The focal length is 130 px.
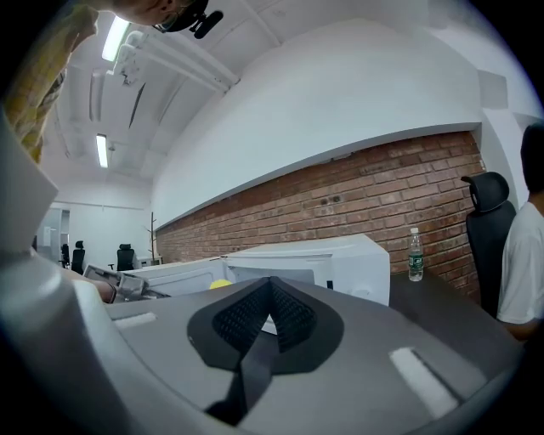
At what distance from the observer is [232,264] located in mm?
379

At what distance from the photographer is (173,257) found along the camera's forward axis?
76.61 inches

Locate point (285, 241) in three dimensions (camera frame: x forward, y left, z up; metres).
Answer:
(0.820, -0.076, -0.174)

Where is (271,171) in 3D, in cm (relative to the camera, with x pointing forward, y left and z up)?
(74.6, 1.1, 26.3)

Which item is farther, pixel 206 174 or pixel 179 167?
pixel 179 167

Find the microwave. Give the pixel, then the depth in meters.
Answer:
(340,260), 0.198 meters

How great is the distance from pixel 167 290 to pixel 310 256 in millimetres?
366

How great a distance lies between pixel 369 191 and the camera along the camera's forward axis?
577 millimetres

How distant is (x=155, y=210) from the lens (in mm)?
2460

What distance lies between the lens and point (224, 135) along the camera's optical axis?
3.390 feet

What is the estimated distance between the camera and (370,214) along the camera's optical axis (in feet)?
1.876

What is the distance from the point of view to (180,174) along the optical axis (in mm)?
1557

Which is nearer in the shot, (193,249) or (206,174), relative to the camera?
(206,174)

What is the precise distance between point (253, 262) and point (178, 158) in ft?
7.509

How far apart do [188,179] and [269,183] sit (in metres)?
1.149

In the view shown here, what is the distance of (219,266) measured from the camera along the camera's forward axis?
1.233 feet

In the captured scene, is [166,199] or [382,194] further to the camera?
[166,199]

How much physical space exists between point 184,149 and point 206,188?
1.159m
